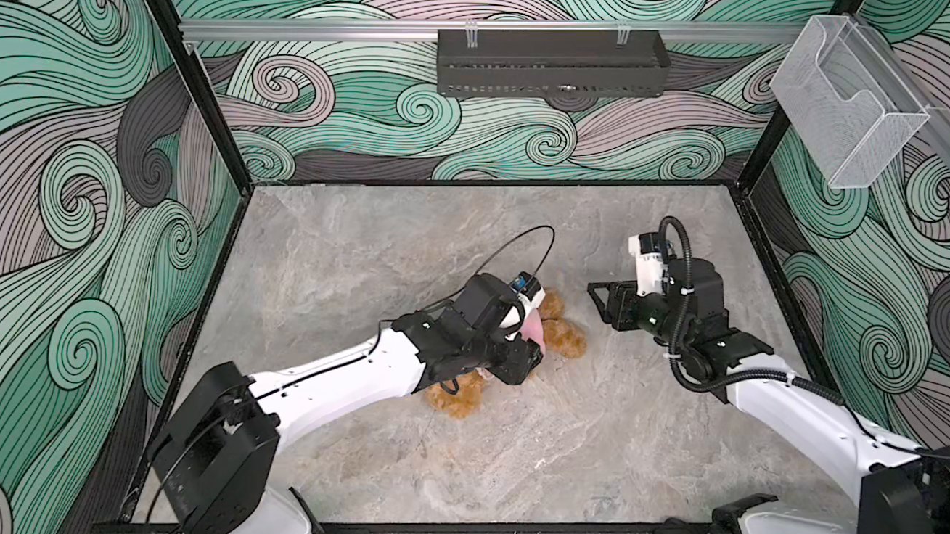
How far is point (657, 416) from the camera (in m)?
0.89
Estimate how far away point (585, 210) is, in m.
1.19
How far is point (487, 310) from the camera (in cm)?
64.3
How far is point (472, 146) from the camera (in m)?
1.20
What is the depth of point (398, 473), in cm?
82.8
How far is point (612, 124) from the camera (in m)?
1.16
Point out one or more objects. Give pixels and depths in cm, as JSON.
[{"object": "back aluminium rail", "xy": [187, 30], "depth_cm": 96.0}]
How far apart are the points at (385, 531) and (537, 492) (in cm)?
23.4
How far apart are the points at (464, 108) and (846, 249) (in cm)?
77.4
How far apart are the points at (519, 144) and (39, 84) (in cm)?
84.5
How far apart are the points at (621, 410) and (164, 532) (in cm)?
73.0
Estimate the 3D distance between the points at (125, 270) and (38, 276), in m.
0.18
